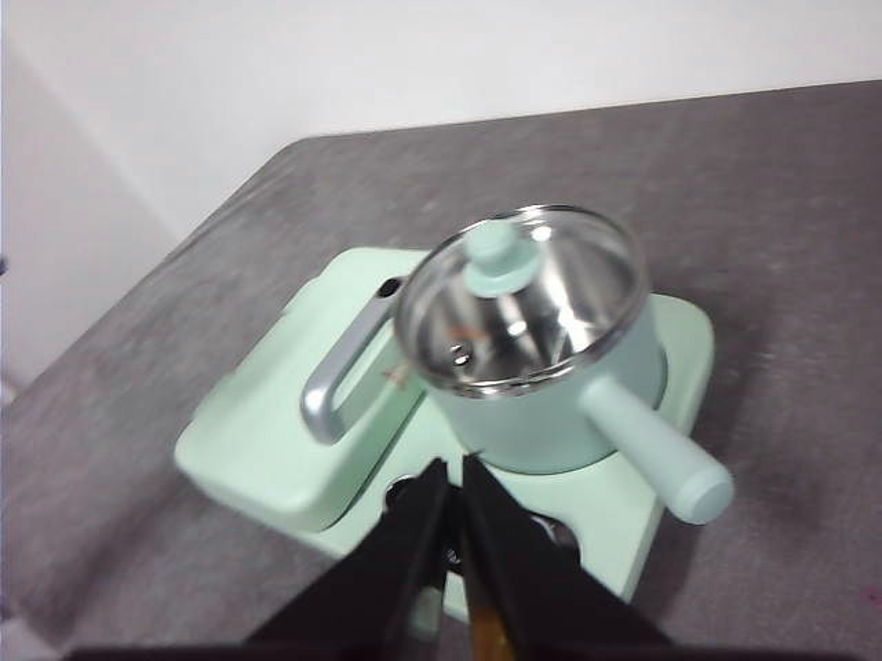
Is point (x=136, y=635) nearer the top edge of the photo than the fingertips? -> No
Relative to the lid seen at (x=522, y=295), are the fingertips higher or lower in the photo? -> Lower
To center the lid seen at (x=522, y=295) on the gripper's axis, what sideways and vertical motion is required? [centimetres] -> Right 4.0 centimeters, down 3.9 centimeters
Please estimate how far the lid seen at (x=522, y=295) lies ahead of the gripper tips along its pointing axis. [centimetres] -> 23.4 centimeters
